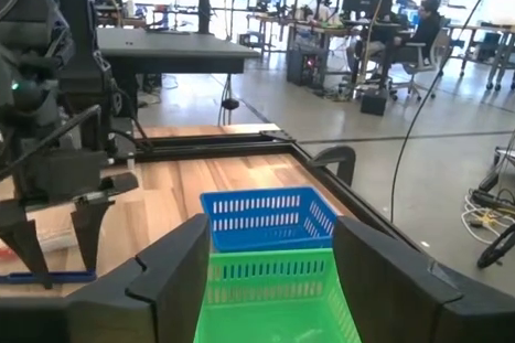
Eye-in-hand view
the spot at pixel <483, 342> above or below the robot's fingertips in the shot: below
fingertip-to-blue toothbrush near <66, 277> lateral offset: 0.195 meters to the left
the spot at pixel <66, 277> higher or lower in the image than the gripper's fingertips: lower
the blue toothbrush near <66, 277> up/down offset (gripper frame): 0.181 meters down
